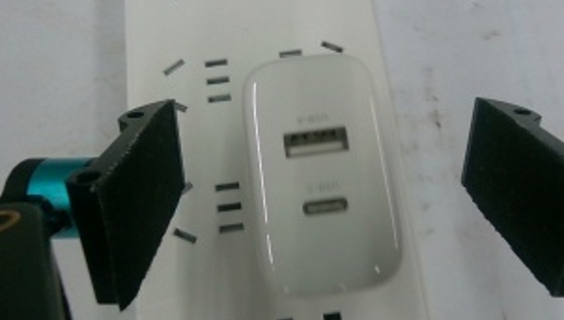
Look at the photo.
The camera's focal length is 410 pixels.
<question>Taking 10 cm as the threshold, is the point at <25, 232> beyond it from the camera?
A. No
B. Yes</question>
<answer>A. No</answer>
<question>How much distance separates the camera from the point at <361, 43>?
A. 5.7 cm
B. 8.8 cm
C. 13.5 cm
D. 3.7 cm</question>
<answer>C. 13.5 cm</answer>
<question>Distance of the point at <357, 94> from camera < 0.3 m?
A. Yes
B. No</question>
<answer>A. Yes</answer>
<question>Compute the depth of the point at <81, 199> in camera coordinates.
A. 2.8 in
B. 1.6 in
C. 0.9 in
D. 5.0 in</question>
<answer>A. 2.8 in</answer>
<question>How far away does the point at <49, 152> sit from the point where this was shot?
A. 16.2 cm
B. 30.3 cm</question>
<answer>A. 16.2 cm</answer>
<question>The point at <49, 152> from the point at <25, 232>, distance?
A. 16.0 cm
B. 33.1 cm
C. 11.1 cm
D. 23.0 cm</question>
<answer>C. 11.1 cm</answer>
